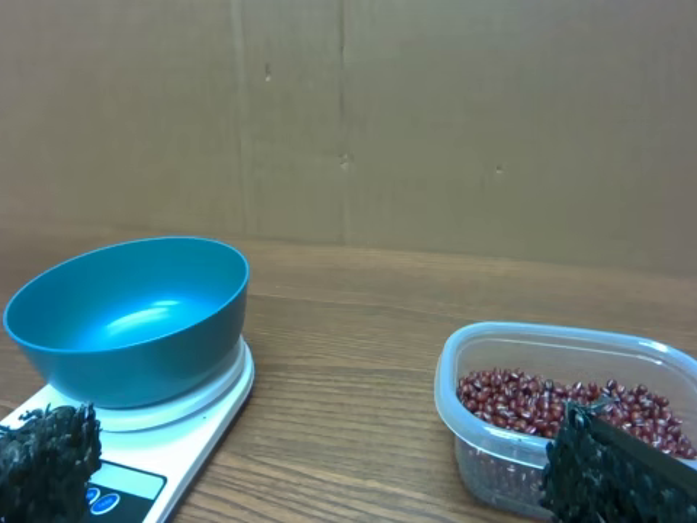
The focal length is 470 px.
What's the range from the camera to the point at x=671, y=400 in millimeters? Say it as you would aloud.
Three hundred three millimetres.
What's the range from the camera to the point at x=609, y=106 in millimeters? Say it as you would aloud.
Five hundred nine millimetres.
What's the range from the camera to the point at x=578, y=458 in millimeters? Say it as you would aloud.
Eighty-nine millimetres.
What's the range from the camera to the point at x=87, y=161 in millimeters? Say it as you would aloud.
Six hundred ninety-seven millimetres.
What's the range from the camera to the point at x=61, y=195 in millimeters? Say it as you would aloud.
Seven hundred thirty-four millimetres.
